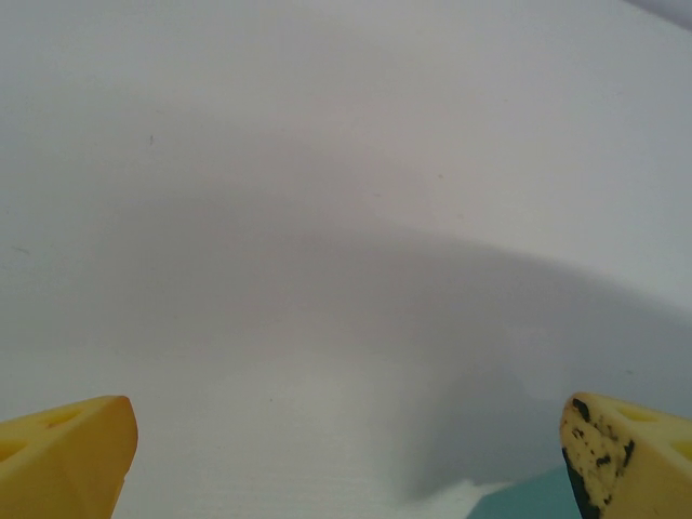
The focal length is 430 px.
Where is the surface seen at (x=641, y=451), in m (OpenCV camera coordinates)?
(0.049, 0.031, 0.068)

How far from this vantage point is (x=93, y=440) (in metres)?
0.078

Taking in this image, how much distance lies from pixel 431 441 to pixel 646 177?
0.822 feet

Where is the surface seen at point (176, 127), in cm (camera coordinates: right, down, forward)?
(-7.5, -6.0, 19.0)

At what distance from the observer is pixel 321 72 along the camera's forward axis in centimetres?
22.8

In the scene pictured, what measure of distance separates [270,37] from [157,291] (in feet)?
0.481

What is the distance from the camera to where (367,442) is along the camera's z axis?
17.7 centimetres

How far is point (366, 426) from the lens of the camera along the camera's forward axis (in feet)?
0.586

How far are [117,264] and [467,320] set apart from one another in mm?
160

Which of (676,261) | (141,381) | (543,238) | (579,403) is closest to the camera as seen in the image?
(579,403)

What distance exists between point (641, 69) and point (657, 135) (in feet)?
0.209

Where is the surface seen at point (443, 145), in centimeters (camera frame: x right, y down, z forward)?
(5.8, -6.5, 24.2)

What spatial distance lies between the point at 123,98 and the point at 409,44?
0.166 m

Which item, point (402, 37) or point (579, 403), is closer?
point (579, 403)

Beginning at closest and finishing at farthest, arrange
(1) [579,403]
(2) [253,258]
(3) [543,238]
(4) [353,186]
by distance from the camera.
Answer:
(1) [579,403] → (2) [253,258] → (4) [353,186] → (3) [543,238]

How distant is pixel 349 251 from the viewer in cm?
20.1

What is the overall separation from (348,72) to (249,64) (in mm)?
55

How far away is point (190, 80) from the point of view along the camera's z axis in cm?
20.0

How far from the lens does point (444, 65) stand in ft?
0.861

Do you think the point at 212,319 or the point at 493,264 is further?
the point at 493,264

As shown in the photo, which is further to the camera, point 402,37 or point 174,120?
point 402,37

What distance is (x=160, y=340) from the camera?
0.162 metres

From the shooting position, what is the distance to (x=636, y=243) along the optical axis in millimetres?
273
